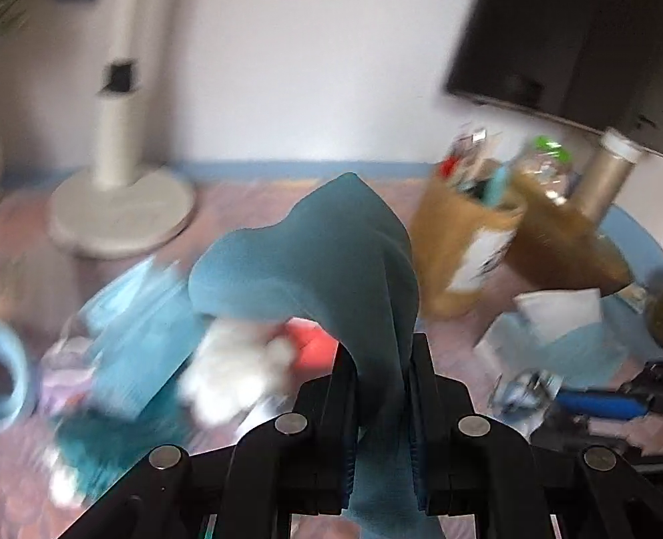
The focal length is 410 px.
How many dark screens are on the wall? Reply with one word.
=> One
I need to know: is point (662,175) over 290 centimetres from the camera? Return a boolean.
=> false
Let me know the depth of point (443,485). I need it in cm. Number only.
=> 7
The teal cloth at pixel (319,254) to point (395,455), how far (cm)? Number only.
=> 6
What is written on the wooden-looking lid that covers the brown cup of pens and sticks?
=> The brown cup has no lid; it is open at the top, with things sticking out of it.
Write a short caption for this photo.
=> Black gripper holding a cloth above a cluttered table
